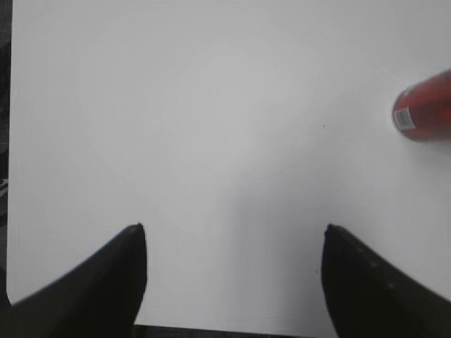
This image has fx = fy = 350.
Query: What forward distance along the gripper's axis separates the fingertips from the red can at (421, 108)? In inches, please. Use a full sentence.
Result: Along where the gripper points, the separation between its tips and the red can at (421, 108) is 6.6 in.
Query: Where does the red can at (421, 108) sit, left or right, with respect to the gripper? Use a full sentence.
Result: In this image, the red can at (421, 108) sits on the gripper's right.
